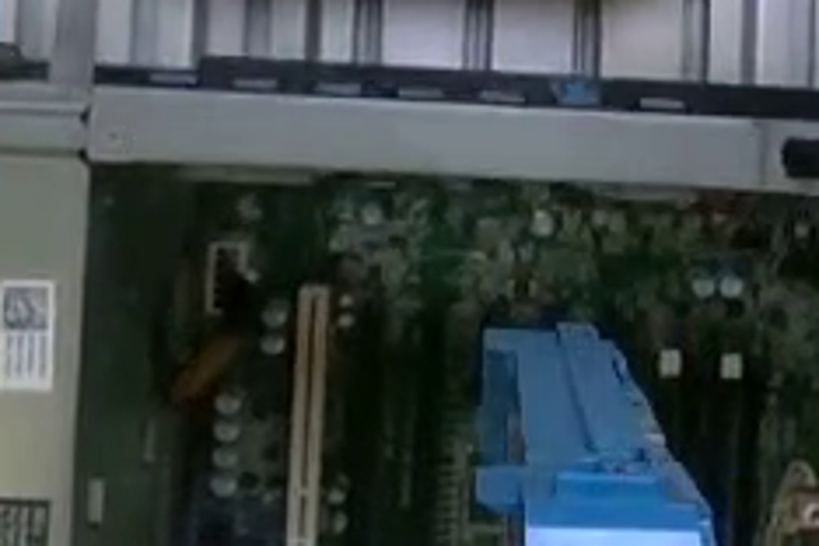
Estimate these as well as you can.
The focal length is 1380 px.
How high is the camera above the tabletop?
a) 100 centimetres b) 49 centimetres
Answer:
b
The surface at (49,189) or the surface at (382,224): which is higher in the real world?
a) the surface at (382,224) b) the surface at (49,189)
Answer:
b
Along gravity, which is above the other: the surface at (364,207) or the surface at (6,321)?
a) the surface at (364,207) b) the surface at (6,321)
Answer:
b
